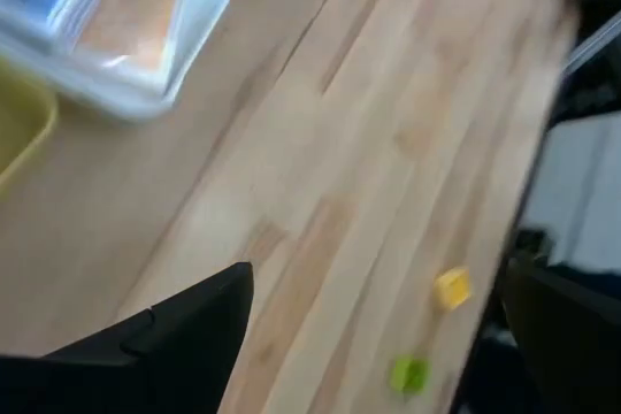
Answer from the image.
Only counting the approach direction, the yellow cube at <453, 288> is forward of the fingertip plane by 26.4 cm.
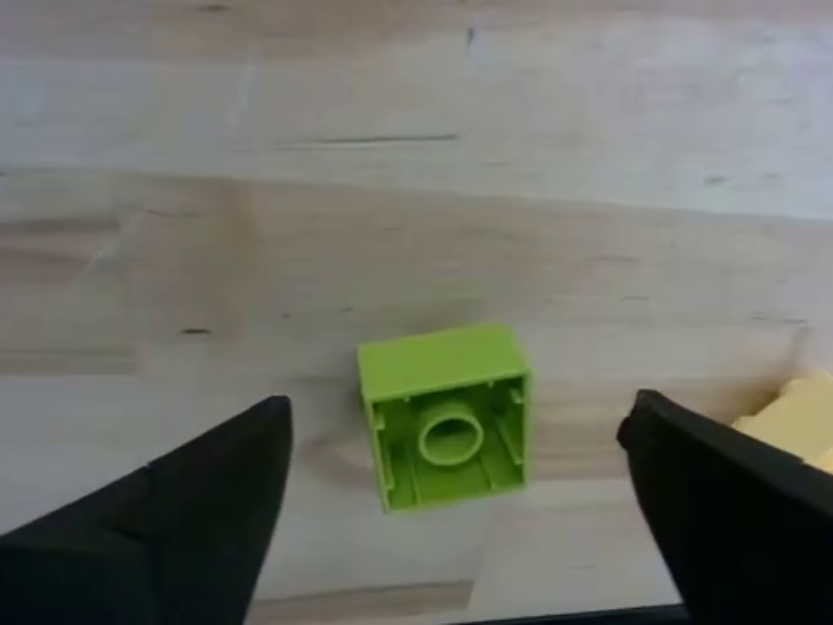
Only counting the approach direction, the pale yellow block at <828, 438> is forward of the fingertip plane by 1.8 cm.
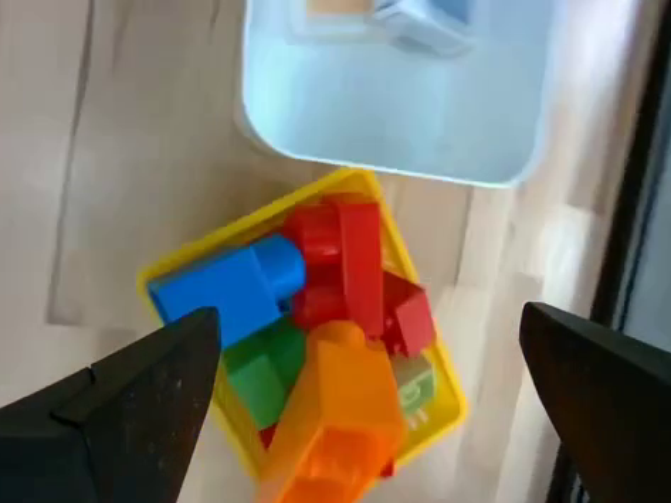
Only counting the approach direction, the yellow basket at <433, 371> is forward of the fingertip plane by 11.2 cm.
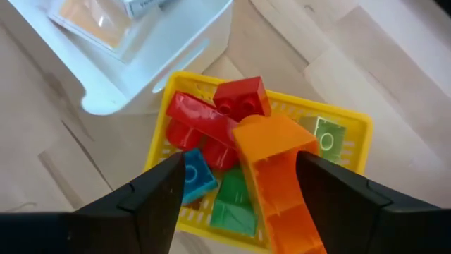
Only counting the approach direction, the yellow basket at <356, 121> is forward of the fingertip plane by 5.8 cm.
